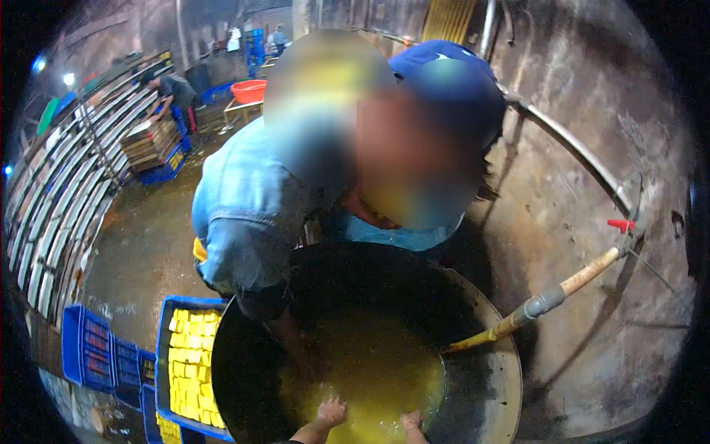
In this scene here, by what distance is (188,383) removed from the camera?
482mm

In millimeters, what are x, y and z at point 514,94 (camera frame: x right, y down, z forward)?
(600, -485, 590)

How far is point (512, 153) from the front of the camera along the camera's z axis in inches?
28.09

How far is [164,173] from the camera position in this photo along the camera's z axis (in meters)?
2.040

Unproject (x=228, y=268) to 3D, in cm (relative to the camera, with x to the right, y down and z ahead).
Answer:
(-15.9, 5.6, 25.3)

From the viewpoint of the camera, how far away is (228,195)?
0.227 m

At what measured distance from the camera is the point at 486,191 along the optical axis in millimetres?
257

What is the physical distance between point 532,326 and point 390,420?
1.750 ft

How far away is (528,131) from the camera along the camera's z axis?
0.609m

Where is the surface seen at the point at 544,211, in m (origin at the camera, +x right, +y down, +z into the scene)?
(0.656, -0.045, 0.584)

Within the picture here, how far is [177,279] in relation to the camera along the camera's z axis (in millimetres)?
1442

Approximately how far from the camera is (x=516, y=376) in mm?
286

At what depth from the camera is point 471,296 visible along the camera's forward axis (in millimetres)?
426
